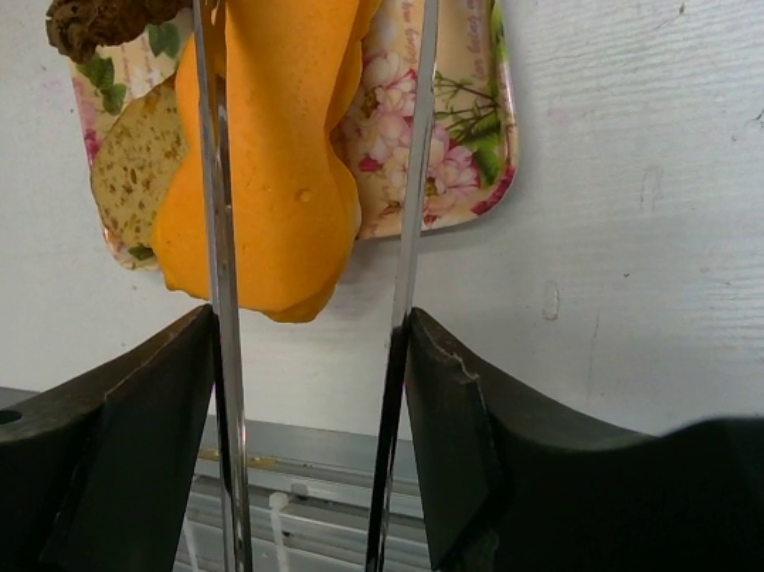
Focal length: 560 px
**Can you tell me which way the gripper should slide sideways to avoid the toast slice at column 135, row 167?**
right

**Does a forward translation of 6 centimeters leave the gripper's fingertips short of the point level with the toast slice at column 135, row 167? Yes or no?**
yes

